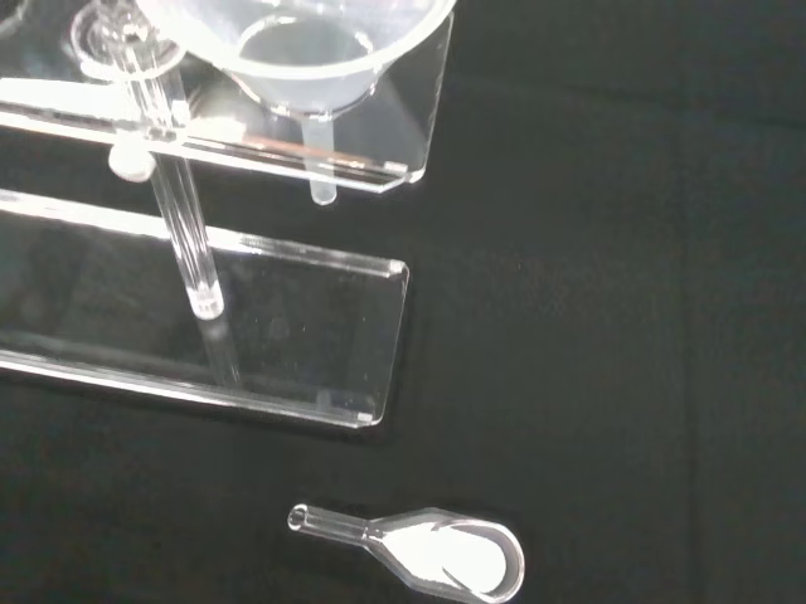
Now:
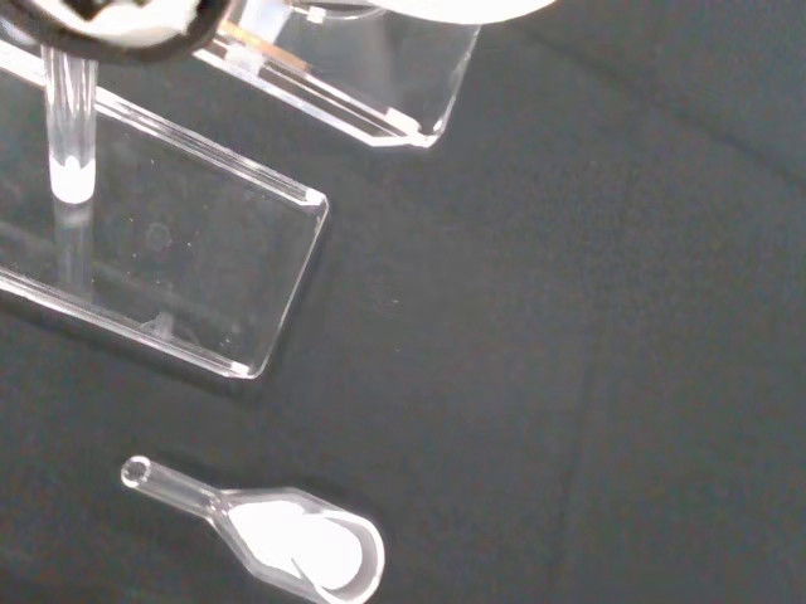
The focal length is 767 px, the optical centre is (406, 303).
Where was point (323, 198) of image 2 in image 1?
[403, 265]
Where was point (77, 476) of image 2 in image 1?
[254, 530]
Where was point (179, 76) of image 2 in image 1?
[270, 202]
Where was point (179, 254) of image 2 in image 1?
[298, 339]
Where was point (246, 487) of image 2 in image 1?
[391, 515]
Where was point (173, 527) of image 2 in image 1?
[337, 559]
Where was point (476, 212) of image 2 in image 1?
[541, 244]
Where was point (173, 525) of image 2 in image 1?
[337, 557]
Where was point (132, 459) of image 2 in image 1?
[294, 508]
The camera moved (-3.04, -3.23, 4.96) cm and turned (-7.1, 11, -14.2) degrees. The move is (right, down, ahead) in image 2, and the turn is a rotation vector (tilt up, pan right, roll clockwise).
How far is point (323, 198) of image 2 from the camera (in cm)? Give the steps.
In image 1: (403, 265)
Lens distortion: small
Corrected for the turn = (403, 265) rotated by (7.1, -11, 14.2) degrees = (276, 150)
Parallax in y = 150 - 198 = -48 px
Pixels from centre = 150 - 303 = -153 px
Depth = (focal length * move down - pixels from centre * move ahead) / parallax = (767 * (-3.23) - (-153) * 4.96) / (-48) = (-2477.41 - (-758.88)) / (-48) = -1718.53 / (-48) = 35.8 cm
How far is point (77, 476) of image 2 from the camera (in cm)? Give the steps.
In image 1: (254, 530)
Lens distortion: small
Corrected for the turn = (254, 530) rotated by (7.1, -11, 14.2) degrees = (58, 378)
Parallax in y = 378 - 476 = -98 px
Pixels from centre = 378 - 303 = 75 px
Depth = (focal length * move down - pixels from centre * move ahead) / parallax = (767 * (-3.23) - 75 * 4.96) / (-98) = (-2477.41 - 372) / (-98) = -2849.41 / (-98) = 29.1 cm
